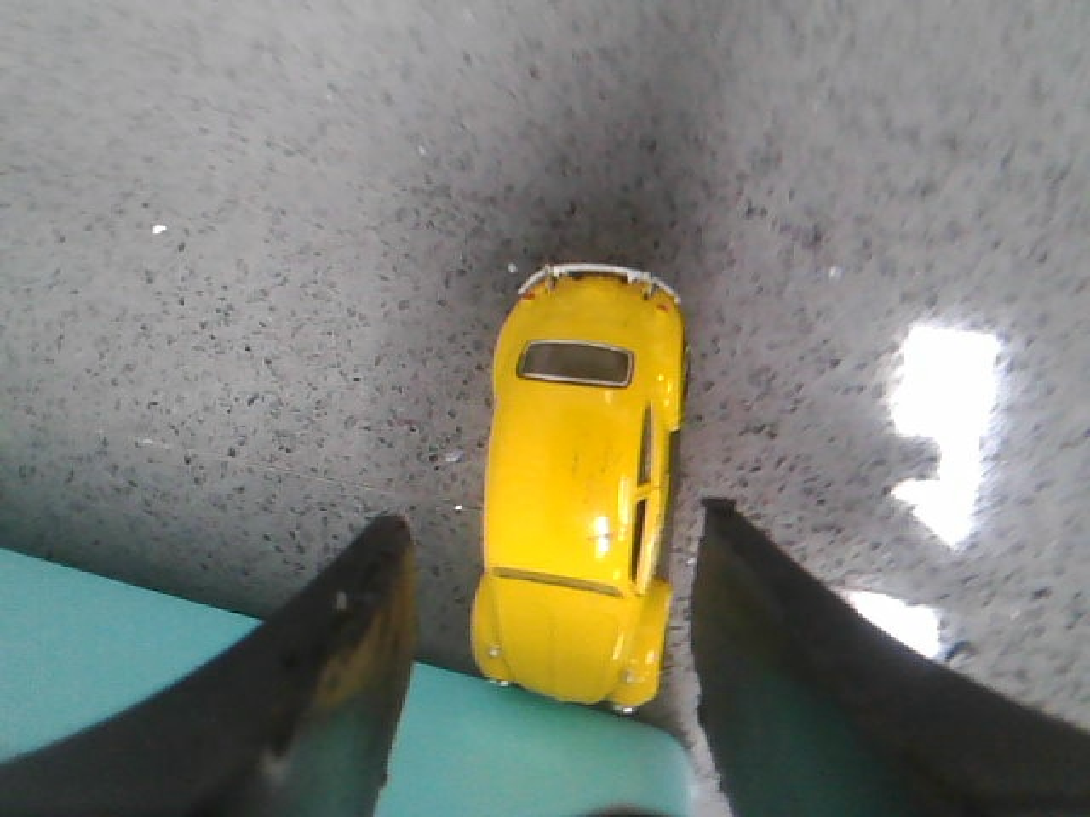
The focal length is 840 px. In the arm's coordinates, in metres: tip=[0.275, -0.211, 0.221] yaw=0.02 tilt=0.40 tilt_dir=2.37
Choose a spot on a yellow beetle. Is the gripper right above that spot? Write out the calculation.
Yellow beetle: at (588, 375)
Spot straight below the gripper: (612, 522)
Offset right in the picture ≈ -0.007 m
Offset up in the picture ≈ 0.029 m
Picture right, in the arm's axes = (cos(yaw), sin(yaw)) = (cos(0.02), sin(0.02)) = (1.000, 0.020)
Picture up, in the arm's axes = (-sin(yaw), cos(yaw)) = (-0.020, 1.000)
Move = offset right * picture right + offset up * picture up = -0.007 * (1.000, 0.020) + 0.029 * (-0.020, 1.000) = (-0.008, 0.029) m
New position = tip + move = (0.275, -0.211) + (-0.008, 0.029) = (0.267, -0.182) m
Distance to move = sqrt((-0.008)^2 + 0.029^2) = 0.030 m
Lined up (within 0.02 m)? 0.030 >= 0.02, so no
